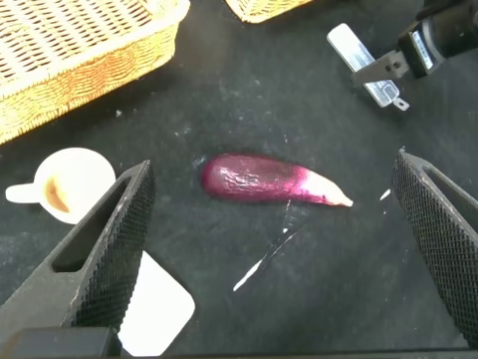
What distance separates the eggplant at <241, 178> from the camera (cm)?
about 29.5 centimeters
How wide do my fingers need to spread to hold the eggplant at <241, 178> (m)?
about 0.039 meters
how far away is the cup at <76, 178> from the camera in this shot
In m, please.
about 0.259 meters
